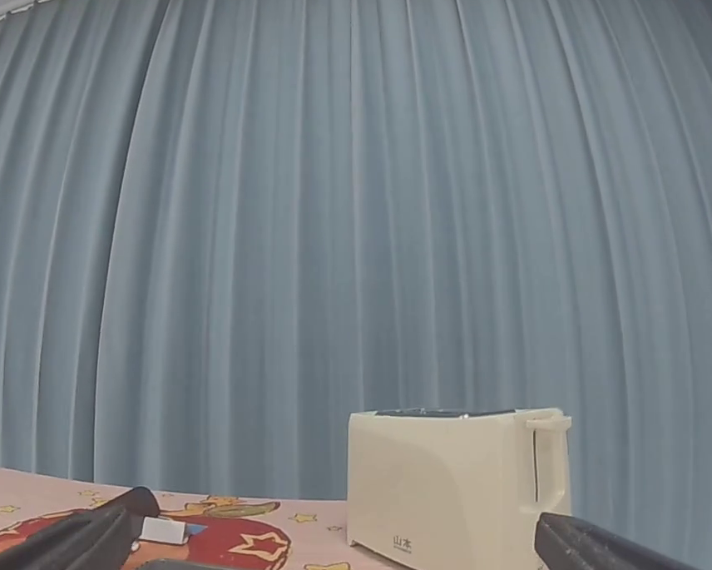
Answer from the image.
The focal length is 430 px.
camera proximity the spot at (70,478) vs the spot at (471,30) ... spot at (70,478)
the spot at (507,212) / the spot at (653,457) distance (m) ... 0.9
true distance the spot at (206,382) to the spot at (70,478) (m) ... 0.6
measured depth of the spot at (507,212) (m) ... 1.3
